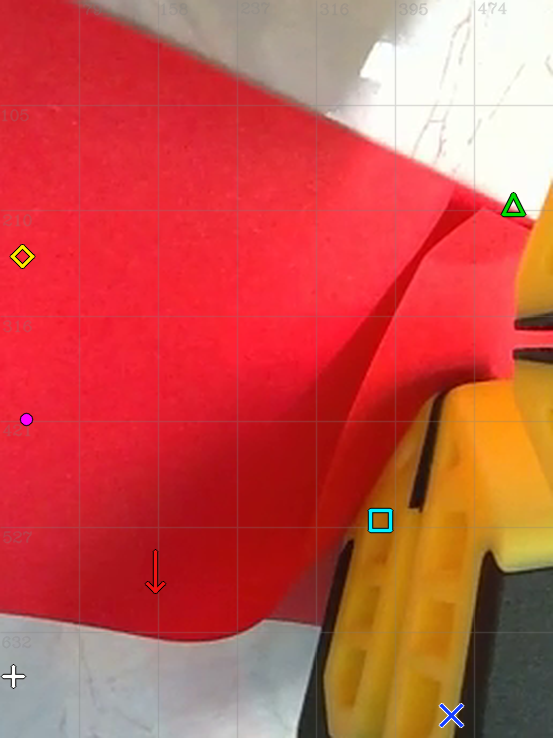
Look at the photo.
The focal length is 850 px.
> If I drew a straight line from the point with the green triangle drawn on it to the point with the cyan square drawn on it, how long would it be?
60 mm.
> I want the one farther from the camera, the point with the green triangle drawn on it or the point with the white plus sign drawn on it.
The point with the white plus sign drawn on it.
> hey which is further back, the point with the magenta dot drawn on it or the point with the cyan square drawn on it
The point with the cyan square drawn on it.
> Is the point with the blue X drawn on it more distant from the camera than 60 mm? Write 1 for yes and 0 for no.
1
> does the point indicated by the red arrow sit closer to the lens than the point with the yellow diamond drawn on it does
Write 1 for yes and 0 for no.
0
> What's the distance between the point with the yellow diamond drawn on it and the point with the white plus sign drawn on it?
91 mm.
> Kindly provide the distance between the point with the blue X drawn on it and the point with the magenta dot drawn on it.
70 mm.
